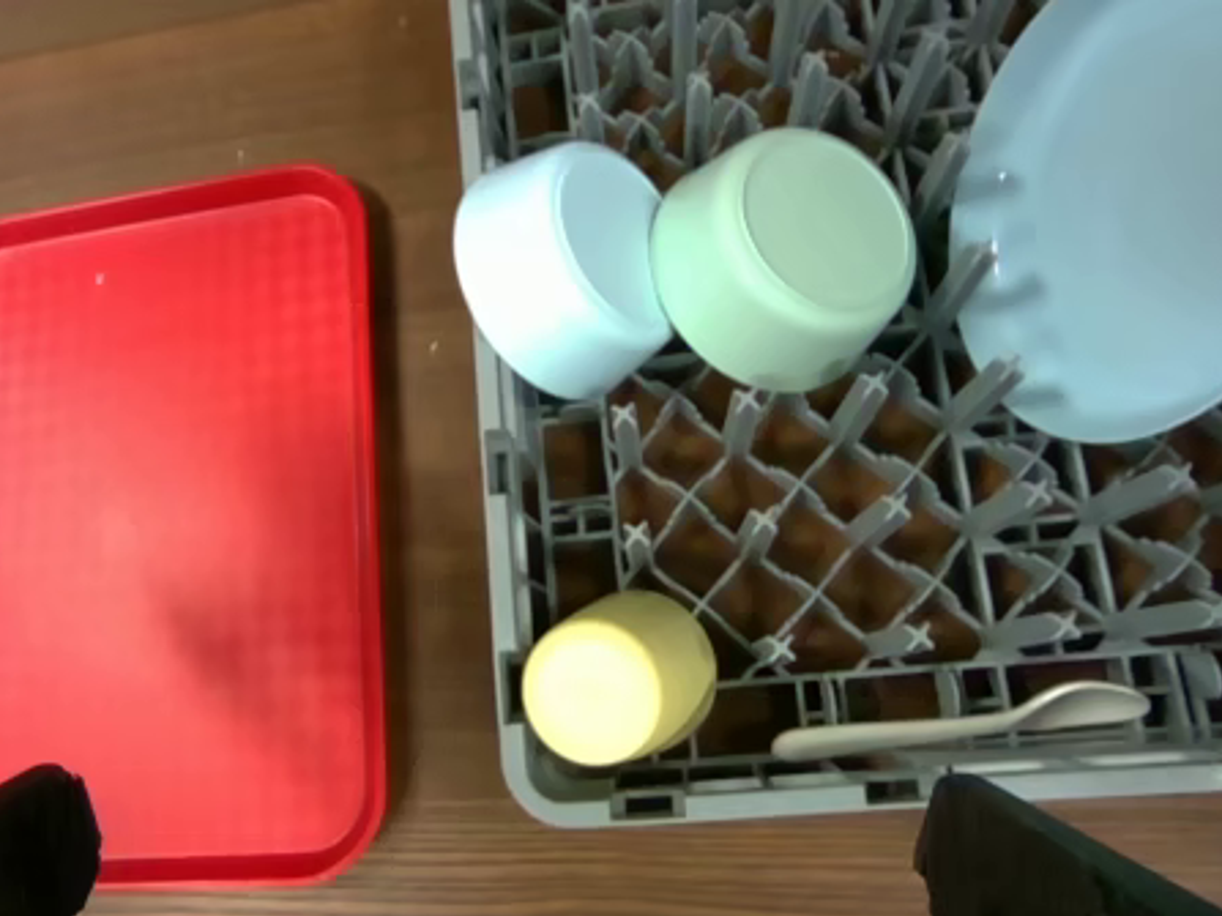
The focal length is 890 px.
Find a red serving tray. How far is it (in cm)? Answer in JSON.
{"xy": [143, 641], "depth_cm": 50.3}
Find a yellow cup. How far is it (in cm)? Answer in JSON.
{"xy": [624, 668], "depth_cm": 34.2}
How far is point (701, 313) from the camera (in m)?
0.384
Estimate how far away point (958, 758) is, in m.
0.370
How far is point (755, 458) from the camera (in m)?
0.452
